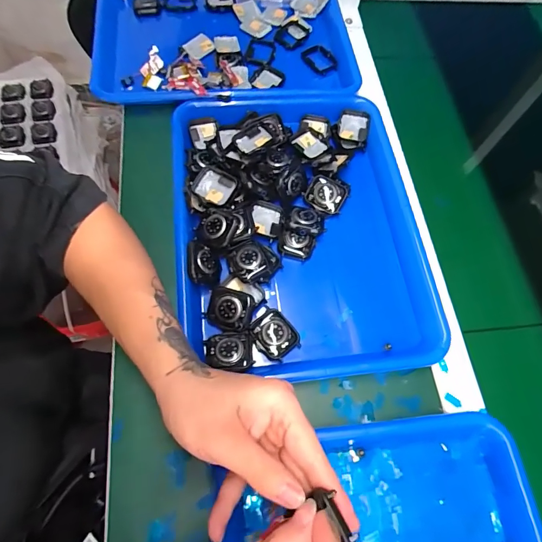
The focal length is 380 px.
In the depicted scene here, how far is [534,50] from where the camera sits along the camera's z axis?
65.3cm

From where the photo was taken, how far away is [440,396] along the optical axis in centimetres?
35.9

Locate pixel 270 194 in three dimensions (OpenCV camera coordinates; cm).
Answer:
(0.0, -8.3, 41.3)

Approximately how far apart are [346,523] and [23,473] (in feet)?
0.891

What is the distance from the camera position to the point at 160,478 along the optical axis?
32.2 centimetres

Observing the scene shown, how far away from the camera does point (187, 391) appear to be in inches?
9.79

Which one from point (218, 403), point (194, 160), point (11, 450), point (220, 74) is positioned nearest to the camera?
point (218, 403)

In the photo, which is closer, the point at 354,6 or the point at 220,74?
the point at 220,74

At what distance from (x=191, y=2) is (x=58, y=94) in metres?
0.325

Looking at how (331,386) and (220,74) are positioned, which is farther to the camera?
(220,74)

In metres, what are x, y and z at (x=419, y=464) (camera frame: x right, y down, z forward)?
(0.128, 0.167, 0.328)

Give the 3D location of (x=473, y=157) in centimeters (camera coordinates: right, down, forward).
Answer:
(44.4, -24.8, 83.2)

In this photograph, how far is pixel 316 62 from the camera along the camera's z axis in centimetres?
52.6

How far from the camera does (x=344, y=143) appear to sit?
455 mm

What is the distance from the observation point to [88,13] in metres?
0.740

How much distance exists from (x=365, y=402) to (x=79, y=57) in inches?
54.38

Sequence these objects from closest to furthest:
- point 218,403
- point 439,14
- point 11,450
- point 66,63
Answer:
point 218,403 < point 11,450 < point 439,14 < point 66,63

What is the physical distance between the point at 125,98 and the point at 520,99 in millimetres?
749

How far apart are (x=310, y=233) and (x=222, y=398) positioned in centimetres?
21.0

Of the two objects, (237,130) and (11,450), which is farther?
(237,130)

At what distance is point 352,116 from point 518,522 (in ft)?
1.429

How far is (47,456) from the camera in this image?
0.352 metres

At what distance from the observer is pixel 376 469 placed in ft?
1.062
